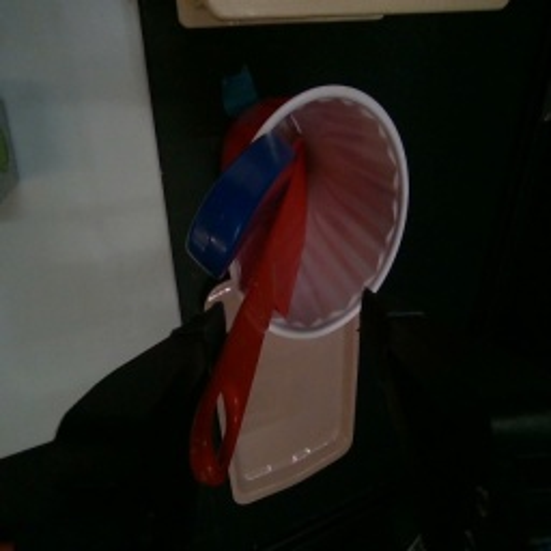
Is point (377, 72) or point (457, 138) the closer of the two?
point (377, 72)

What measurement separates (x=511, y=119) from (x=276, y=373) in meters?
0.322

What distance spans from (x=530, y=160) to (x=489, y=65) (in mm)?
121

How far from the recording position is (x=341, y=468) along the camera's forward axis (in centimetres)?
45.9

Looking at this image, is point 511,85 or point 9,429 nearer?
point 9,429

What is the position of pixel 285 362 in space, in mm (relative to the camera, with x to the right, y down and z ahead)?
(8, 68, 352)

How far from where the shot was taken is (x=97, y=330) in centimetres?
27.0

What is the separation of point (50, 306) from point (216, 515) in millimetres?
266

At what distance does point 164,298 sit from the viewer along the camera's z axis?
0.922 ft

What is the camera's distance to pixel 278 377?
1.174 feet

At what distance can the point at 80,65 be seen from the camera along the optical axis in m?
0.208

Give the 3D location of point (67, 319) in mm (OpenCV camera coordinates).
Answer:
(-162, 25, 258)

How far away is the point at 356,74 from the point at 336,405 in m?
0.279

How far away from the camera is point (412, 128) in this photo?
0.314 m

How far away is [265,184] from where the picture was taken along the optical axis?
0.124 metres

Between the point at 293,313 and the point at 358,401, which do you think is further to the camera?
the point at 358,401

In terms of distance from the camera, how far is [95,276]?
255 millimetres
